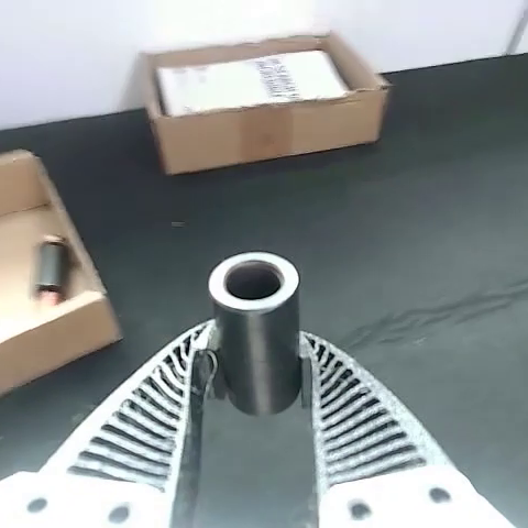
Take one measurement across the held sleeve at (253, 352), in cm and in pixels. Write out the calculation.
True size ≈ 4.1 cm
Edges: (250, 252), (256, 415)
Size in pixels = sqrt((256 - 250)^2 + (415 - 252)^2) = 163 px
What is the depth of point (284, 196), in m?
0.396
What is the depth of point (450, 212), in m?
0.383
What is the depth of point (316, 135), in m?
0.418
